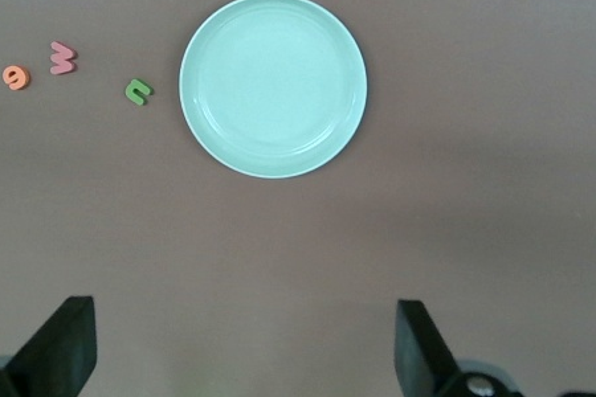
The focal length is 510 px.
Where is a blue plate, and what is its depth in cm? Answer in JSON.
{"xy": [273, 70], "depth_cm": 55.9}
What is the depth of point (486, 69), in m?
0.556
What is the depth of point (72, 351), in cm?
13.4
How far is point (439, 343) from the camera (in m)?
0.121
